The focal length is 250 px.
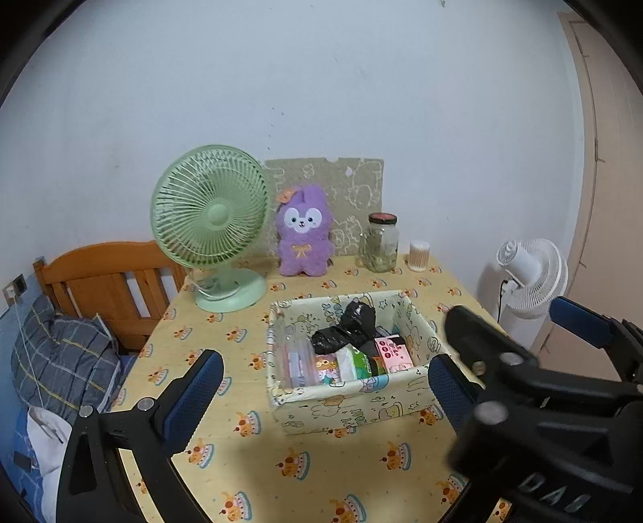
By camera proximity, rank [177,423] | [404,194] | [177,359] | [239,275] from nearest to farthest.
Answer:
[177,423] < [177,359] < [239,275] < [404,194]

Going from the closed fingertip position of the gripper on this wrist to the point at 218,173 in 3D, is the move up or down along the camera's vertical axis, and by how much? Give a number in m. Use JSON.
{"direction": "up", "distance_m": 0.205}

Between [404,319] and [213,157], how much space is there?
37.8 cm

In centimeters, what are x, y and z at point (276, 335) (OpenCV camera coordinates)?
(-5.8, 6.6, 28.8)

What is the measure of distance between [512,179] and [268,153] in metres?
0.816

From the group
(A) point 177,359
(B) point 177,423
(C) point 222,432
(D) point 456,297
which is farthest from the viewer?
(D) point 456,297

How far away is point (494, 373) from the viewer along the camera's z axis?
5.9 centimetres

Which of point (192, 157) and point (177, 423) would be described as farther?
point (192, 157)

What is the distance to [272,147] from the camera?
0.553 m

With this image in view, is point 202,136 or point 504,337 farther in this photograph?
point 202,136

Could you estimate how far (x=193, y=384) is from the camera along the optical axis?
0.079 m

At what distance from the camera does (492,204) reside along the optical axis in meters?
0.674

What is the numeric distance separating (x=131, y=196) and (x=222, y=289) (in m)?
0.452

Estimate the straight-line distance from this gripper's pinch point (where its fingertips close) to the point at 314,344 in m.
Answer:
0.179

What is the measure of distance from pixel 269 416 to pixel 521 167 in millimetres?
1031

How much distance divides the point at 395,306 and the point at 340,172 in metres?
0.407

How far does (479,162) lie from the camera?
0.606 meters

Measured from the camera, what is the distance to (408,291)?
1.746 feet

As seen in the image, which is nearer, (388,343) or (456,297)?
(388,343)

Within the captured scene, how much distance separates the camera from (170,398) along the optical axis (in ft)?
0.223

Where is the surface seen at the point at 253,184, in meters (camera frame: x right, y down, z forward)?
(-0.121, -0.164, 0.387)

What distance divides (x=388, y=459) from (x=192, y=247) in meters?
0.409

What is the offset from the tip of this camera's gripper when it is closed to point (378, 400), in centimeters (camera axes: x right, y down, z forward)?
(5.7, 9.1, 10.4)

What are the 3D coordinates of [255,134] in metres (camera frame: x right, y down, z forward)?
(-0.174, -0.372, 0.530)

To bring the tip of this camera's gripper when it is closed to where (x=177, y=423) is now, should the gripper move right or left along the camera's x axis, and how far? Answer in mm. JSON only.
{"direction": "left", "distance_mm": 50}

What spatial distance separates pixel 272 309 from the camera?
12.50 inches

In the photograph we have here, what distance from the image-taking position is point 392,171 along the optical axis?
2.006ft
